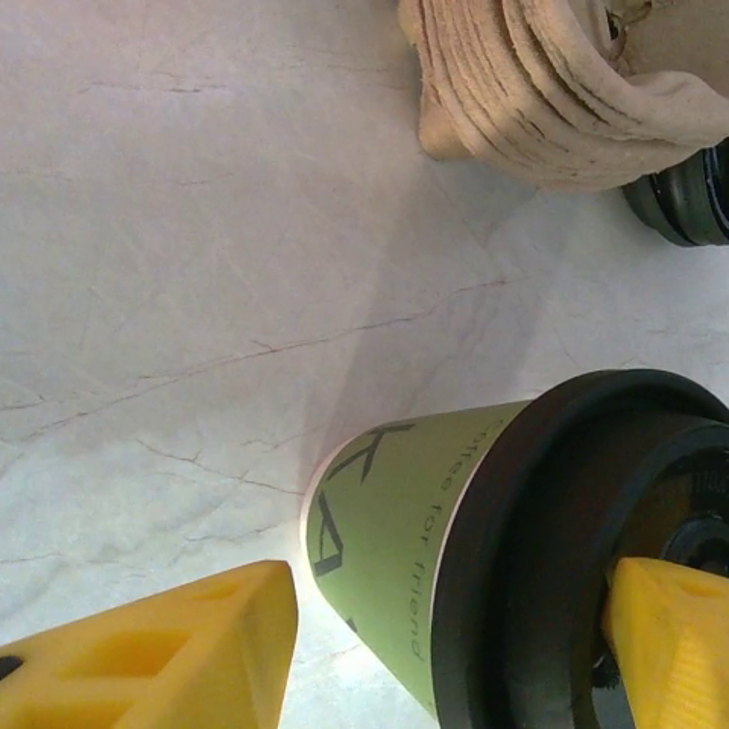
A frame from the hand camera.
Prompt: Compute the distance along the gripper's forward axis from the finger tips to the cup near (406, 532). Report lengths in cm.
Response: Roughly 2.2 centimetres ahead of the tips.

